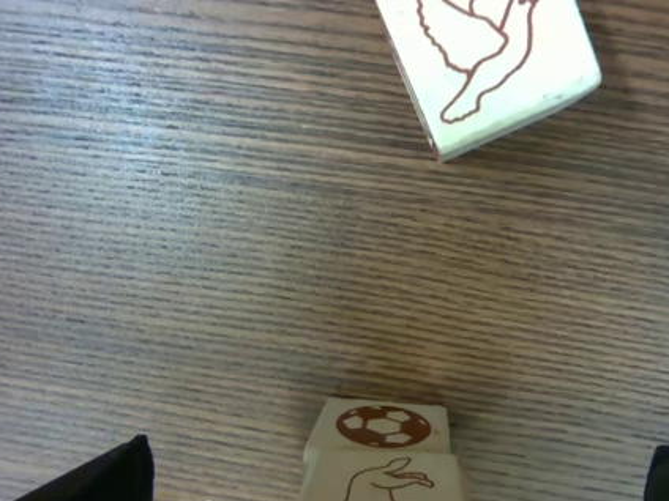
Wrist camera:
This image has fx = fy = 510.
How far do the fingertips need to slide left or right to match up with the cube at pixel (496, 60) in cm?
right 1.7 centimetres

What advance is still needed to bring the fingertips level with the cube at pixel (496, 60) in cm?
2.5 centimetres

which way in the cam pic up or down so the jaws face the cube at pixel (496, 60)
up

